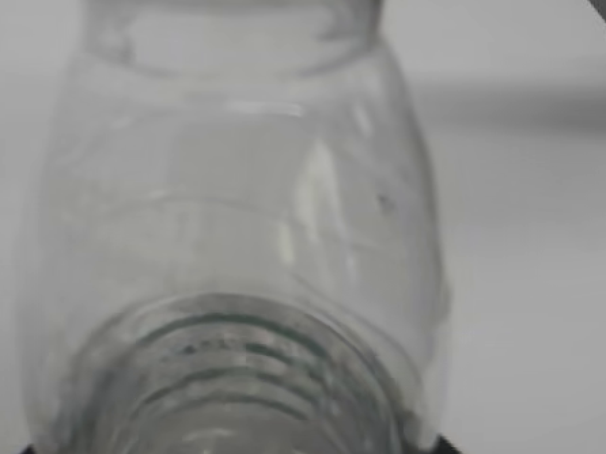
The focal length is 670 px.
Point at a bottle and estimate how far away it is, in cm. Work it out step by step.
Pixel: (237, 297)
Opposite edges: (22, 290), (447, 290)
Size in the image = 447 - 22 = 425 px
Real size: about 15.6 cm
Distance = focal length * real size / size in the image = 670 * 15.6 / 425 = 24.6 cm
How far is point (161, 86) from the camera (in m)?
0.365
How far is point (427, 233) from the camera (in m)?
0.267
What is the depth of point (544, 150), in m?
0.306
